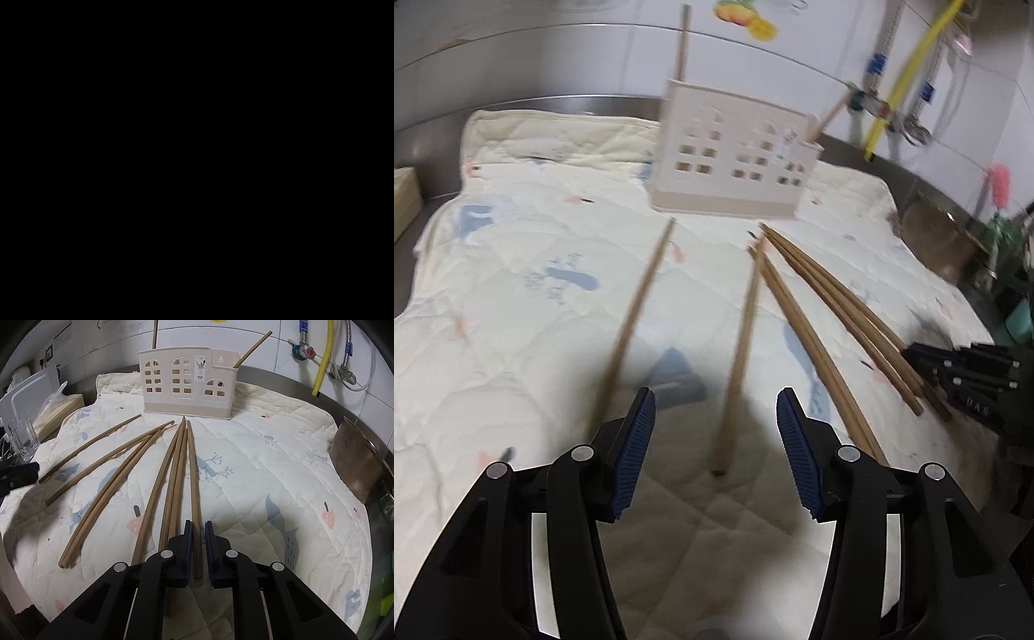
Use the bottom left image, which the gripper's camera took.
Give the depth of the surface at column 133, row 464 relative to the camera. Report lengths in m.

0.174 m

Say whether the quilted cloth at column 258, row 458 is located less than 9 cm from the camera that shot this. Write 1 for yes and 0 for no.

0

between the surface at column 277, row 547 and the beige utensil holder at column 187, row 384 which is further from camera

the beige utensil holder at column 187, row 384

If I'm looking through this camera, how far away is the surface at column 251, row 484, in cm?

16.2 cm

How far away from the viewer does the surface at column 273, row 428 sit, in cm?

26.9 cm

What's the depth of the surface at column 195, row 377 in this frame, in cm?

21.6 cm

